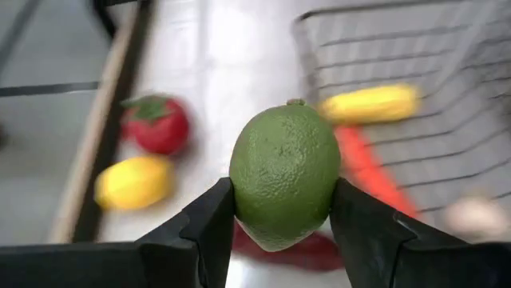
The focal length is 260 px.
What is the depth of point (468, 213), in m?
0.247
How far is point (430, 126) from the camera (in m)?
0.322
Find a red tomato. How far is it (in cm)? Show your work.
Position in the image: (156, 124)
Edges: (126, 119), (188, 129)
Span in pixels = sqrt((188 - 126)^2 + (129 - 119)^2) = 63 px
Actual span: about 6.2 cm
Depth = focal length * actual span / span in pixels = 260 * 6.2 / 63 = 25.6 cm
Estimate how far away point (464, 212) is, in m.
0.250
